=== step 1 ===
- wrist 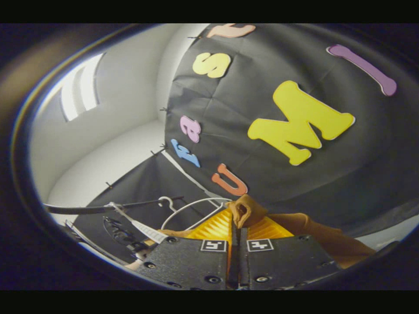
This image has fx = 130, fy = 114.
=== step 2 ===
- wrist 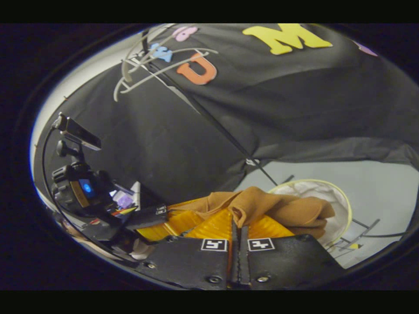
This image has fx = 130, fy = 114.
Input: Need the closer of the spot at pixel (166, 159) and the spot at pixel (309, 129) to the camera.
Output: spot at pixel (309, 129)
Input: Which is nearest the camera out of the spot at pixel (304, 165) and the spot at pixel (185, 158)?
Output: spot at pixel (304, 165)
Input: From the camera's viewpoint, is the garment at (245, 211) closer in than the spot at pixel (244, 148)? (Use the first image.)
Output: Yes.
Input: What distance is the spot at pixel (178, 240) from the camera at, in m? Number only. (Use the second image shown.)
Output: 0.070
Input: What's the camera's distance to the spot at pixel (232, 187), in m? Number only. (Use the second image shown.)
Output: 1.311
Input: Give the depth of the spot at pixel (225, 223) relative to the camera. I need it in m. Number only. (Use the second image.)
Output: 0.100
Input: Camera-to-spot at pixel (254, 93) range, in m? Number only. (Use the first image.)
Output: 0.396
